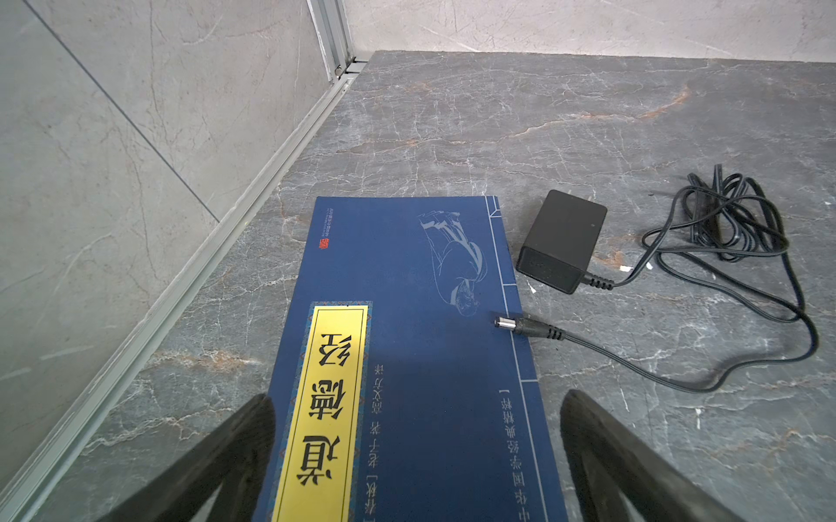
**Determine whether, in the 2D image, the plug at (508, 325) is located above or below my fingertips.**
In the 2D image, the plug at (508, 325) is above the fingertips.

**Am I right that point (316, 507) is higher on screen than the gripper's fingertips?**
No.

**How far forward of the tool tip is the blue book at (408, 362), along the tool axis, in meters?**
0.05 meters forward.

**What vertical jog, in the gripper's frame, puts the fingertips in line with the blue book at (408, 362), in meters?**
You'd move 0.03 meters down.

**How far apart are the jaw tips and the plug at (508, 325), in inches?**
The plug at (508, 325) is 3 inches away.

